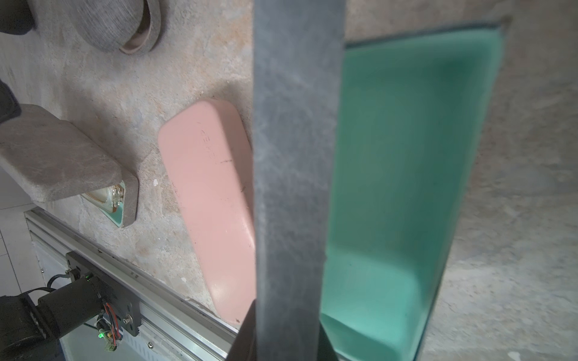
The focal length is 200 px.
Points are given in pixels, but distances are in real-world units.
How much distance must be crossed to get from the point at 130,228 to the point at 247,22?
286 millimetres

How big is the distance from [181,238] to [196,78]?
0.162 meters

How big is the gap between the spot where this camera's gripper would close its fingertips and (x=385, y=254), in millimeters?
71

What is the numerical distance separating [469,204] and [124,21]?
255 millimetres

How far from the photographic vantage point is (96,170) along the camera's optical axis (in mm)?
199

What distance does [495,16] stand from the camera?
0.299 ft

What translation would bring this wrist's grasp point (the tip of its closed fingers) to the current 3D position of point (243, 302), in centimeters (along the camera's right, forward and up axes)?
(-3.3, 7.4, -3.9)

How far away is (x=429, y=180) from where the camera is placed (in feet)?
0.351

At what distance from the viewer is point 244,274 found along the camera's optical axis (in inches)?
6.34

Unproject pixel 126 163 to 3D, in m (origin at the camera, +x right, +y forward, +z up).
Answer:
(-0.196, 0.255, 0.028)

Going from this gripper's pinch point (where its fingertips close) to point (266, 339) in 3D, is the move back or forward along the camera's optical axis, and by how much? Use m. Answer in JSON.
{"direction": "back", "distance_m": 0.044}

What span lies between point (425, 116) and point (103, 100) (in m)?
0.332

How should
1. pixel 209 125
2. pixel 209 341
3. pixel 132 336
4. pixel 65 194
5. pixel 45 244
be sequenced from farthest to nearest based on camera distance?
pixel 45 244, pixel 132 336, pixel 209 341, pixel 65 194, pixel 209 125

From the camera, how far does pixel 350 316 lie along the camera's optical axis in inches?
5.72

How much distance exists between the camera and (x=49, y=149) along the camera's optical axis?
19.3 cm

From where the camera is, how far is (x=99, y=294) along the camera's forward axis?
1.055ft

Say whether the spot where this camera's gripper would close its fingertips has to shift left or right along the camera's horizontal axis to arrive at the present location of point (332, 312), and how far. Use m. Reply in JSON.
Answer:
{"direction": "right", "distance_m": 0.037}

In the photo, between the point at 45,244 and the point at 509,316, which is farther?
the point at 45,244

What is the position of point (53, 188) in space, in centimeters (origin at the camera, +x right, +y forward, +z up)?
(-18.8, 16.7, -0.1)

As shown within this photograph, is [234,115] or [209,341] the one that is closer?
[234,115]

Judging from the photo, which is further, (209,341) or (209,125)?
(209,341)

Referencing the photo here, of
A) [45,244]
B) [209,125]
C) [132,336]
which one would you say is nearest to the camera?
[209,125]

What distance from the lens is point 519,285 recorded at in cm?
10.7

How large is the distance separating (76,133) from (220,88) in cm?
19.7

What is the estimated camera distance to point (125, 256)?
0.307m

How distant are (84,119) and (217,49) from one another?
25.1cm

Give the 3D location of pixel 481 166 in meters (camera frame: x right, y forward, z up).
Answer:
(0.103, 0.104, 0.010)
